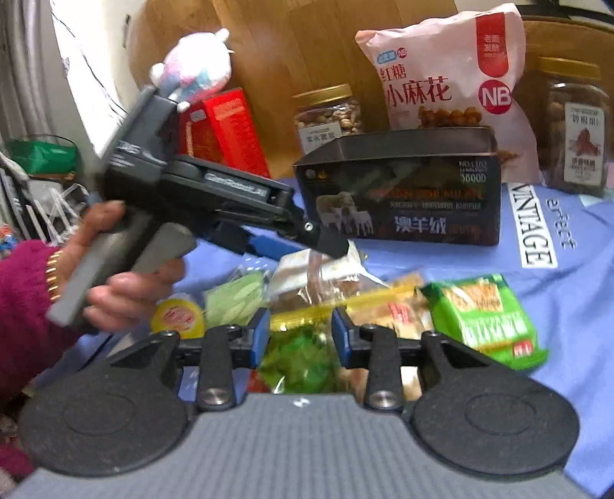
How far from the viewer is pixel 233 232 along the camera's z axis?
23.9 centimetres

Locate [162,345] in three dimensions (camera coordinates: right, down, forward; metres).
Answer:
(-0.043, 0.031, 0.078)

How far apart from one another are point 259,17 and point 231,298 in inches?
18.48

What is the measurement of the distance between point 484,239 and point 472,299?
97 mm

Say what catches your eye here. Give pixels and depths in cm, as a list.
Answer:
- pink bag (452, 76): 25.9 cm

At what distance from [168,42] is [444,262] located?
692mm

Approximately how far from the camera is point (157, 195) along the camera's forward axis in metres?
0.157

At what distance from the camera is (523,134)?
245mm

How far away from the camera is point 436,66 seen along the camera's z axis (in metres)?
0.265

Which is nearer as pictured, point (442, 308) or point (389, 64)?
point (442, 308)

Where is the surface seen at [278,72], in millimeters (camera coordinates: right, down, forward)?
(-37, -308, 440)

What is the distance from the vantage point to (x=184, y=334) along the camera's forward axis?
22.4cm

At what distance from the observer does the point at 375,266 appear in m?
0.244

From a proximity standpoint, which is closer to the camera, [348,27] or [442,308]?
[442,308]

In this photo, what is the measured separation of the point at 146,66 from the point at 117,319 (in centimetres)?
68.9

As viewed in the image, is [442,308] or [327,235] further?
[327,235]

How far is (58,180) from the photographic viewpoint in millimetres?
660

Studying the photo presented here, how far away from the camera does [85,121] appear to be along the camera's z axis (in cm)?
58.5
